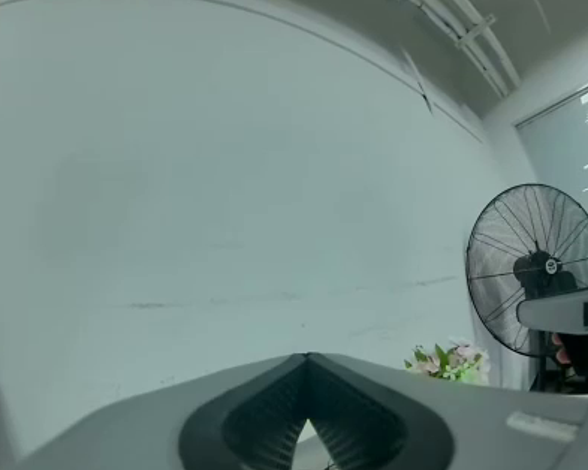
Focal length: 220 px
depth at point (280, 316) (centimeters): 44
depth at point (455, 219) (centimeters): 89
depth at point (374, 118) (centimeters): 81
